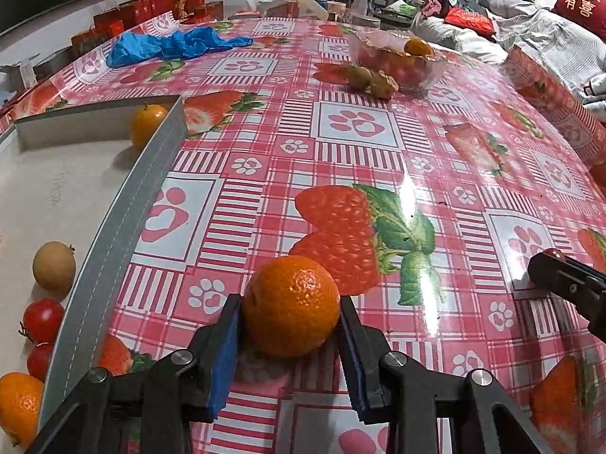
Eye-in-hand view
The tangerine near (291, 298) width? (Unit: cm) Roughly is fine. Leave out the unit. 4
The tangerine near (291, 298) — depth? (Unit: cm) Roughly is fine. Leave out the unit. 9
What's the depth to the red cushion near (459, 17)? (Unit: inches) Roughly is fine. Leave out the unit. 60
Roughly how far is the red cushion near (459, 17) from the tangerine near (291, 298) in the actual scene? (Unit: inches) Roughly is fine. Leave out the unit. 101
